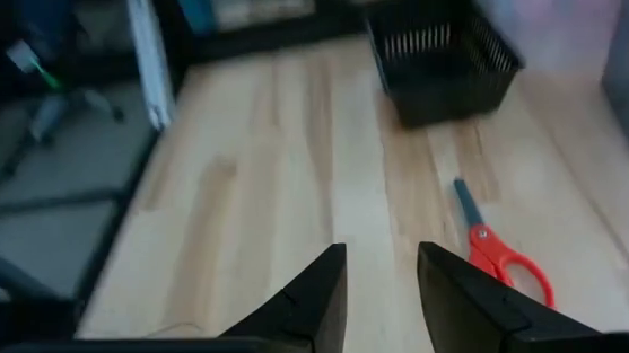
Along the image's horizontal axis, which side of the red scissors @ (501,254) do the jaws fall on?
left

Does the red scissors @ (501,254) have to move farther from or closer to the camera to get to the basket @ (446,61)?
farther

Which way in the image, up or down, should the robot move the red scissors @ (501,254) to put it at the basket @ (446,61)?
up

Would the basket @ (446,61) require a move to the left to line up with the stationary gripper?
yep

